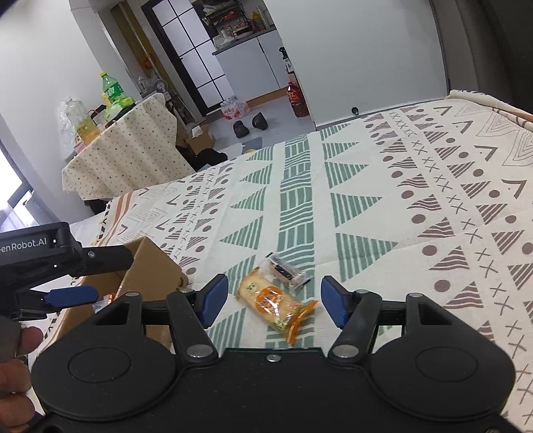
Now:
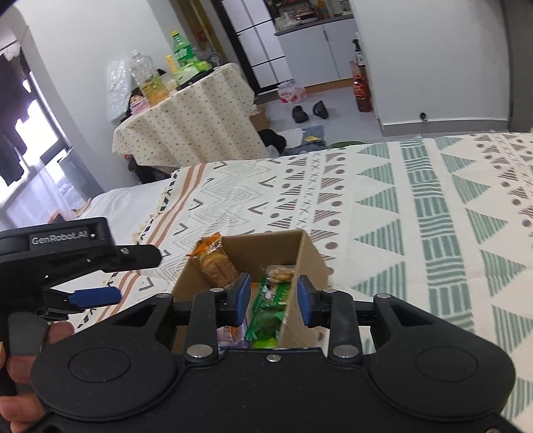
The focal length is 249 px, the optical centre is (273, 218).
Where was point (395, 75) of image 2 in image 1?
[321, 76]
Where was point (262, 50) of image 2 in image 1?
[204, 70]
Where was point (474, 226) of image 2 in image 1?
[336, 210]
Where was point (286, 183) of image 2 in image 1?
[186, 199]
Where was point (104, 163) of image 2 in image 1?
[62, 201]
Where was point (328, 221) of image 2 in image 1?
[203, 228]
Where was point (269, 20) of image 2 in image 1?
[208, 40]
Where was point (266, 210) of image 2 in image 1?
[167, 226]
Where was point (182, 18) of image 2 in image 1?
[126, 48]
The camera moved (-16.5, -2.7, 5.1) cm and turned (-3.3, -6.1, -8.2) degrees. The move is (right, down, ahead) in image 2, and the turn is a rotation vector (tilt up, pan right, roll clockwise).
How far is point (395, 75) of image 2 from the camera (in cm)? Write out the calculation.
In image 1: (321, 76)
Lens distortion: too large to triangulate
Depth by eye ≈ 111.7 cm
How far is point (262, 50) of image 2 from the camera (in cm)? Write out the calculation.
In image 1: (204, 70)
Lens distortion: too large to triangulate
Depth by eye ≈ 258.1 cm
